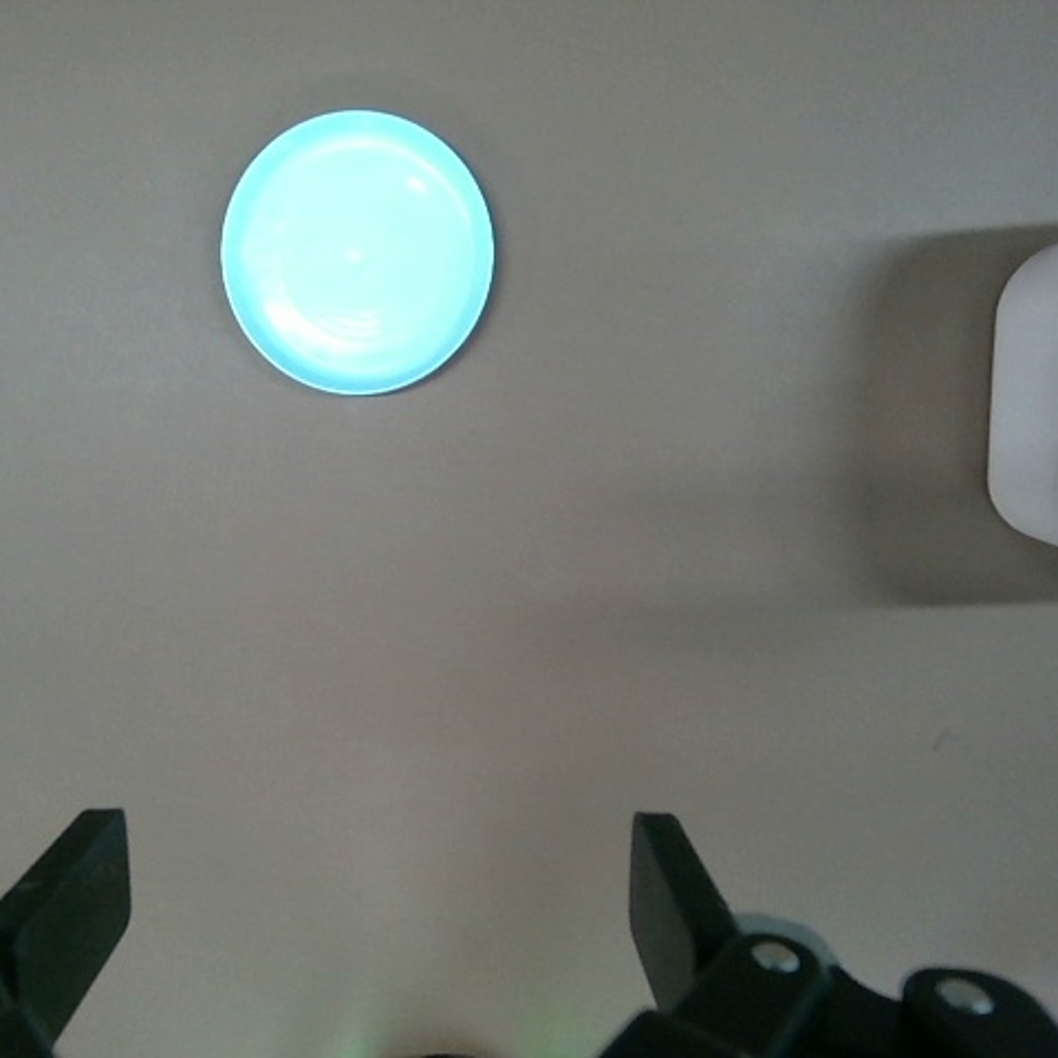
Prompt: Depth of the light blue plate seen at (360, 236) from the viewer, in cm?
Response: Roughly 58.3 cm

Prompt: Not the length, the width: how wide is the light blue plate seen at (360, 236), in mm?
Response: Roughly 185 mm

